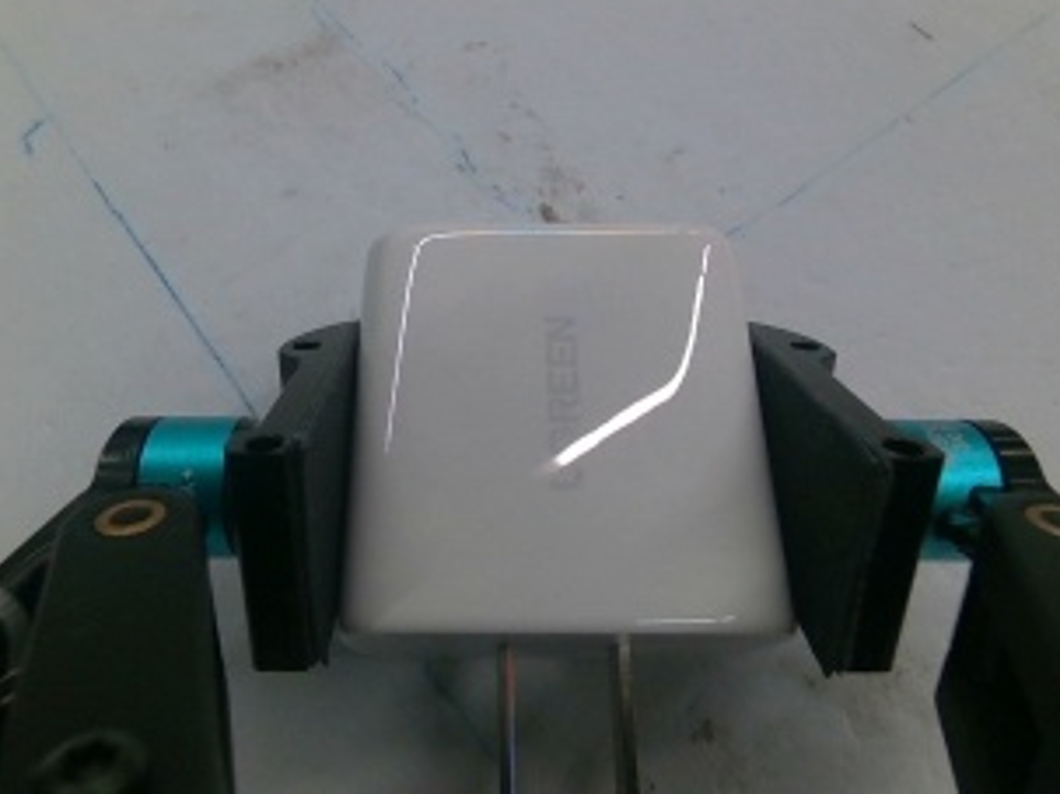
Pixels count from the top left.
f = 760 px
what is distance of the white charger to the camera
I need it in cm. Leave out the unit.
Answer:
7.7
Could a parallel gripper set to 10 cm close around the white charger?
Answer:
Yes
